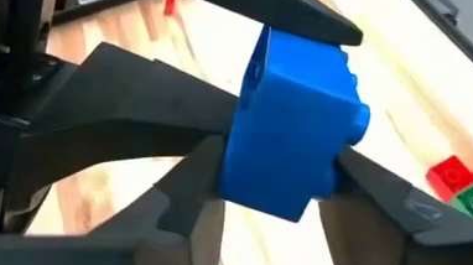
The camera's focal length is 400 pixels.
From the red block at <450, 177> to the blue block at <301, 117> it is thirty-eight centimetres.
